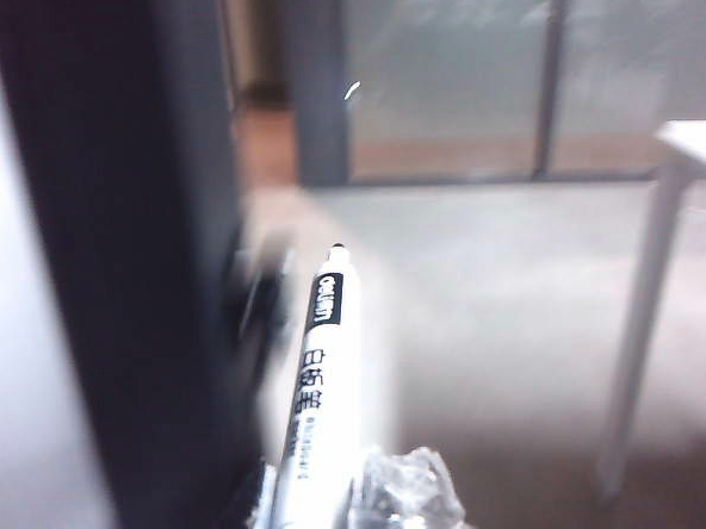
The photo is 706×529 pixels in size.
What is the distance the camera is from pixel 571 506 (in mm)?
1147

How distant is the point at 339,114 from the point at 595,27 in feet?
4.306

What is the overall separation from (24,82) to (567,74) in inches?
117.20

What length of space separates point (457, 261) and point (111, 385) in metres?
2.145

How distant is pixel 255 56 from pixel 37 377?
3.038 m

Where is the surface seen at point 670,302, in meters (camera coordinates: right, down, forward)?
(1.089, 0.129, 1.840)

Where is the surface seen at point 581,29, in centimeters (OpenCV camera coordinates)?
(110.3, -113.7, 259.4)

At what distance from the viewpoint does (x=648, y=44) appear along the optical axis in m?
2.605

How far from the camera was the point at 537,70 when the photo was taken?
2689 mm

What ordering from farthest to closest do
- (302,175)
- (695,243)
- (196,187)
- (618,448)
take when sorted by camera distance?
(302,175) → (695,243) → (618,448) → (196,187)

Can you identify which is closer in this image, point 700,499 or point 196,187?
point 196,187

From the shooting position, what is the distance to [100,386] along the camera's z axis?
0.378ft

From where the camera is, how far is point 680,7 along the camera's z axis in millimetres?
2519

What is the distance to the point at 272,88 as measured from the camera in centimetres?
297.6

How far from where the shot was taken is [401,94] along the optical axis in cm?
276.6

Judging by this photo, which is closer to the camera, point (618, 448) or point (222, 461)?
point (222, 461)

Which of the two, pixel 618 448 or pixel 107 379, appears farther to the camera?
pixel 618 448

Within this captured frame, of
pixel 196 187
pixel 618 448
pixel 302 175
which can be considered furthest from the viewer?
pixel 302 175

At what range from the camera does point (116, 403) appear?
0.116m

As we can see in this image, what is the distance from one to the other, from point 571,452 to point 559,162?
199.3 cm

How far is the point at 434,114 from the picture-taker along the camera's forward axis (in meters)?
2.808

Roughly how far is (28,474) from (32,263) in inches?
2.40

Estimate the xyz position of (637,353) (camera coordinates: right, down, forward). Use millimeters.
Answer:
(526, 164, 995)
